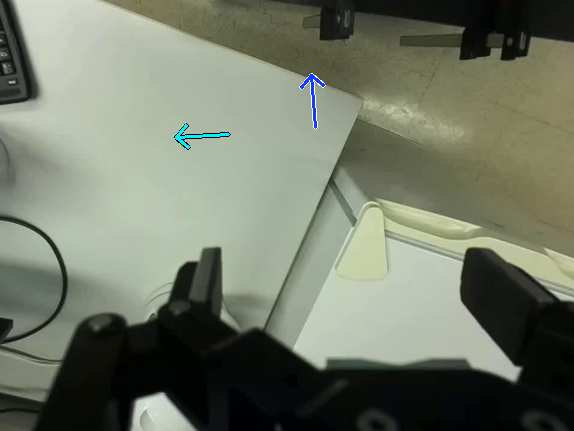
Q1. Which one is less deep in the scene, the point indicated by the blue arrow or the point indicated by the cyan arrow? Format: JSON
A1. {"estimate": "point indicated by the cyan arrow"}

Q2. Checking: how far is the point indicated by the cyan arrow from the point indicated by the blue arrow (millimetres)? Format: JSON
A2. {"estimate_mm": 845}

